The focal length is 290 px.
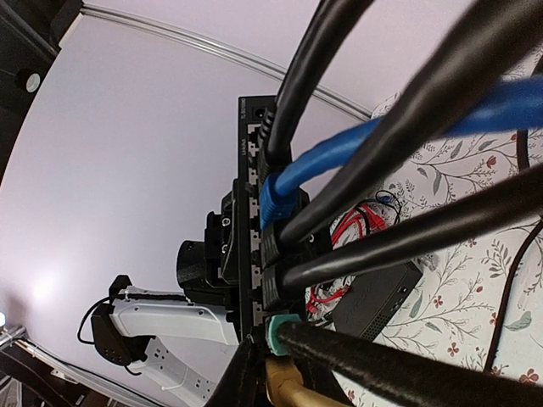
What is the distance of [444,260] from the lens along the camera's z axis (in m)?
0.292

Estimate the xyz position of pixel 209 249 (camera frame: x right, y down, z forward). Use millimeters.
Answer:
(-49, 37, 221)

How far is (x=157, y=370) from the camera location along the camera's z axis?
39.4 centimetres

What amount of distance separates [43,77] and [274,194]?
2.625 m

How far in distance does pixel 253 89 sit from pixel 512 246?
689 mm

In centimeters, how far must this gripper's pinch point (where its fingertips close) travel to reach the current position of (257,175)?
7.1

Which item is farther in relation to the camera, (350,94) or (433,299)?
(350,94)

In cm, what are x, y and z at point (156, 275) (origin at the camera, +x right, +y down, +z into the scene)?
(-30.1, 19.1, 69.2)

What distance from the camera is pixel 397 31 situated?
1.371ft

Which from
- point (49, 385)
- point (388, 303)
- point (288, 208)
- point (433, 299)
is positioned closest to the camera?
point (288, 208)

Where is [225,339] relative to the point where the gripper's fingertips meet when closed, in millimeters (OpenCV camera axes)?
(-59, 115, 228)

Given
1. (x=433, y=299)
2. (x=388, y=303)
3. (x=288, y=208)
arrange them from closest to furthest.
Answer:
1. (x=288, y=208)
2. (x=433, y=299)
3. (x=388, y=303)

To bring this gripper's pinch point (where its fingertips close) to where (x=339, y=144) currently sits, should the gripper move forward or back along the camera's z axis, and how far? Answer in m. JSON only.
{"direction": "back", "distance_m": 0.040}

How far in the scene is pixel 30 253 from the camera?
2.062 feet

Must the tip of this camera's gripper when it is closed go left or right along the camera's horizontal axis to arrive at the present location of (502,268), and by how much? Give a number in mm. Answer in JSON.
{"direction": "right", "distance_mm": 214}

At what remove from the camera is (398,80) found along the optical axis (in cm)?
55.9

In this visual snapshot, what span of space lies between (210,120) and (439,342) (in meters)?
0.680

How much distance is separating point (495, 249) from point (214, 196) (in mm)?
616

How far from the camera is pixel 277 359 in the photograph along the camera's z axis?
76 mm

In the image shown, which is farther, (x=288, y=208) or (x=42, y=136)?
(x=42, y=136)

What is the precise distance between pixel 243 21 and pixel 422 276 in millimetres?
618

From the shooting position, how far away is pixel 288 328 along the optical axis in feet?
0.208

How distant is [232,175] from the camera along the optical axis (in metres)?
0.724

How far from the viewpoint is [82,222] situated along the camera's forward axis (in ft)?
2.164

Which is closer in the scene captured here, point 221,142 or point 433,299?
point 433,299

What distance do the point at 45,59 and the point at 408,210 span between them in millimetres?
2776

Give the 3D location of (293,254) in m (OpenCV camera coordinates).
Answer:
(0.006, 0.015, 0.080)
